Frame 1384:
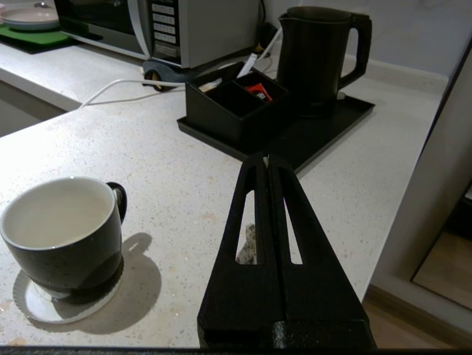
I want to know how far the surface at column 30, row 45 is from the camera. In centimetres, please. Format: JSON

{"value_cm": 92.0}

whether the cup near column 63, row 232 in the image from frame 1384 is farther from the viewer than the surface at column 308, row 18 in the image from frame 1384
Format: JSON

{"value": false}

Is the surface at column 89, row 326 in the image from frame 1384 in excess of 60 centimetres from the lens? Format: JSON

{"value": false}

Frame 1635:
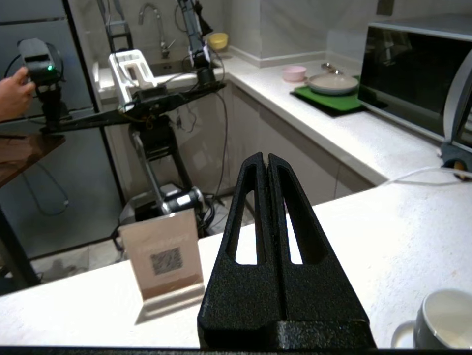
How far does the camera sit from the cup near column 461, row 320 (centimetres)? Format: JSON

{"value_cm": 37.8}

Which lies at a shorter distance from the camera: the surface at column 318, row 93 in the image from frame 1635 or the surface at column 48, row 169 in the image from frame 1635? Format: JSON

{"value": "surface at column 318, row 93 in the image from frame 1635"}

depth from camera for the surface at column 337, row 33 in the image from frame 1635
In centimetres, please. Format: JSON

{"value_cm": 166.2}

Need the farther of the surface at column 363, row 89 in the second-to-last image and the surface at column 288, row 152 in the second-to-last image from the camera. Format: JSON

{"value": "surface at column 363, row 89 in the second-to-last image"}

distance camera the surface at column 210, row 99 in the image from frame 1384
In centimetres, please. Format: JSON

{"value_cm": 50.7}

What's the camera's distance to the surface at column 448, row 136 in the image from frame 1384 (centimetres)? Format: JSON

{"value_cm": 80.8}

